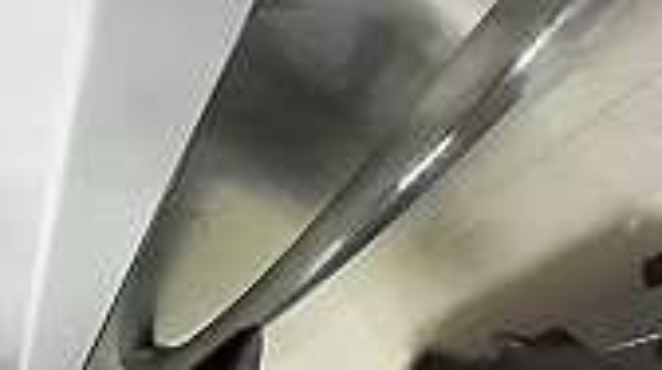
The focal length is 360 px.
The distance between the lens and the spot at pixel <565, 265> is 29.5 inches.
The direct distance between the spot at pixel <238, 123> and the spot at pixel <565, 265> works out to 33.0 inches.
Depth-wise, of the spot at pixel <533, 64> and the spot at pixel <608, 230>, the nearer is the spot at pixel <533, 64>.
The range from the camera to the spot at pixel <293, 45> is 4.8 inches.
